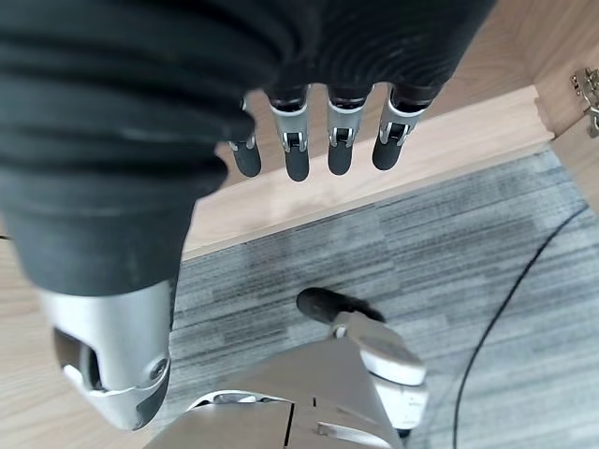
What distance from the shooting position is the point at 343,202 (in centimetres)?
59.0

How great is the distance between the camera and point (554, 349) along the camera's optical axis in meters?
0.545

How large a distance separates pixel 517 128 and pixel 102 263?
69.8cm

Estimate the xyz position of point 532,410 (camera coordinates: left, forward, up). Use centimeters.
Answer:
(-46.4, 54.2, -32.1)

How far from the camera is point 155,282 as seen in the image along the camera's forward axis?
0.243ft

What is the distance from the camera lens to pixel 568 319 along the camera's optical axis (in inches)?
21.53

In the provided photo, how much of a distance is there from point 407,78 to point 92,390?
125mm

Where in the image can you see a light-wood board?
[467, 140]

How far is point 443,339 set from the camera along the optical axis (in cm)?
58.1

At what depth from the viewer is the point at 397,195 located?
2.060 feet

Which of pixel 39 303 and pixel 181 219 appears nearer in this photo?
pixel 181 219

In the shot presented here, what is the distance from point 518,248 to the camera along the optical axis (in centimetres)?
57.7

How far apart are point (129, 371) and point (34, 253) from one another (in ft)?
0.148

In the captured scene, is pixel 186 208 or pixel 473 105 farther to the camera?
pixel 473 105

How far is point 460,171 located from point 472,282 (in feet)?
0.721

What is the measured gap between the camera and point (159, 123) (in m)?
0.052

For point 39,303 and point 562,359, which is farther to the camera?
point 562,359

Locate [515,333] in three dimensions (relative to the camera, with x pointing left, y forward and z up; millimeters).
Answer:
(-443, 561, -182)
